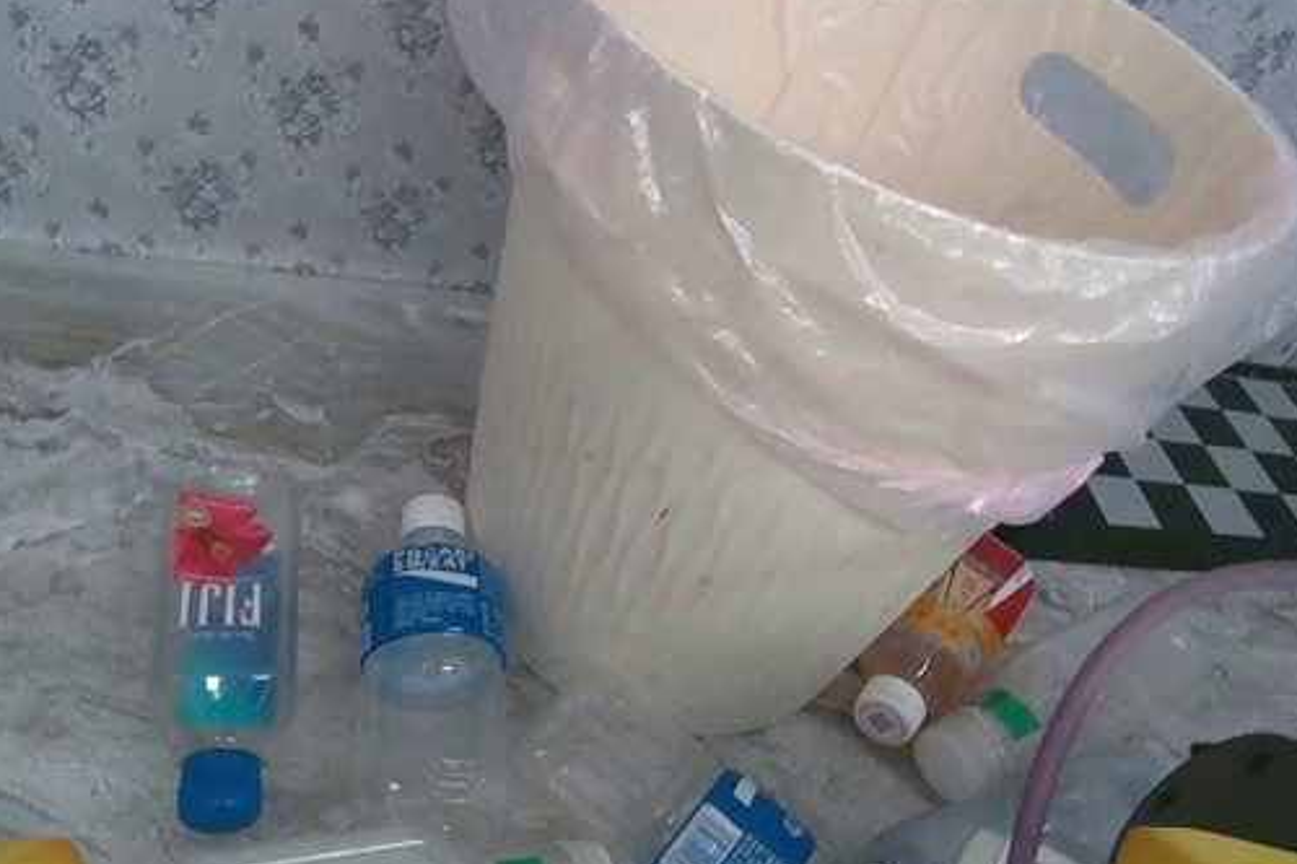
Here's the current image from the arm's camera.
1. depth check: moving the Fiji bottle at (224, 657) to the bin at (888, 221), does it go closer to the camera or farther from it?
closer
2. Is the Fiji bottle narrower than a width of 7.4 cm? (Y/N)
Y
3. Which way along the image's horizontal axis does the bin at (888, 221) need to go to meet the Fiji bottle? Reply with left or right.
left
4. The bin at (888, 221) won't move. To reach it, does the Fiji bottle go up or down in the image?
up
